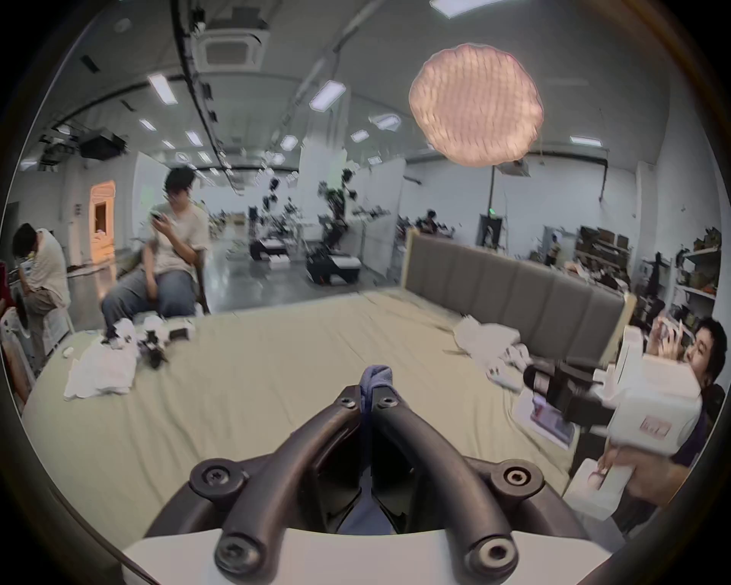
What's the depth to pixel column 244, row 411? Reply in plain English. The depth is 0.40m.
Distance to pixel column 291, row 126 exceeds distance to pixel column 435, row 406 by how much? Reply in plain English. by 4.67m
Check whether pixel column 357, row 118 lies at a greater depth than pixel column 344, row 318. yes
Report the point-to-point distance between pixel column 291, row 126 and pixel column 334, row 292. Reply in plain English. Best guess: 6.10m.
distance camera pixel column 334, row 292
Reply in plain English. Looks like 2.56m.
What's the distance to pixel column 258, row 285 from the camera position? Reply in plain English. About 2.54m from the camera.
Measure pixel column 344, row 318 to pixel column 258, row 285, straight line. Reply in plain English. Roughly 2.09m in a straight line.
